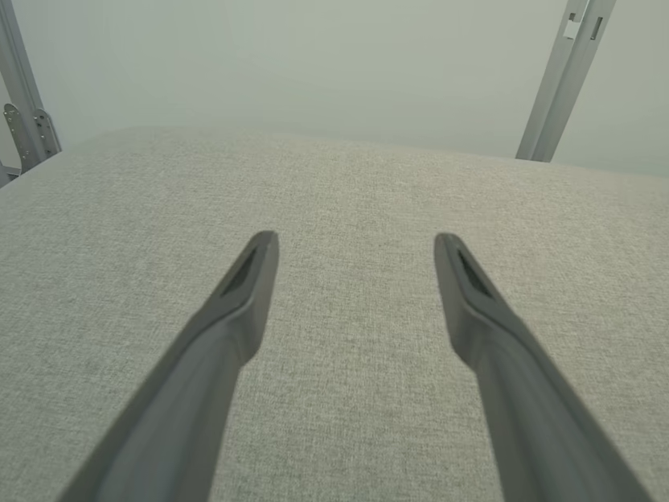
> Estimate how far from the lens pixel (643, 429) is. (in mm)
191 mm.
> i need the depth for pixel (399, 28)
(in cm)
62.2 cm.
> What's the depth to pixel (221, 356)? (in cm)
7.4 cm.
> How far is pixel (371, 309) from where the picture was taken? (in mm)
239 mm.
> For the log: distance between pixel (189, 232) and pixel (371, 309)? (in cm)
14.6 cm.
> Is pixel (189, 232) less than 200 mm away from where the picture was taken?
Nope.
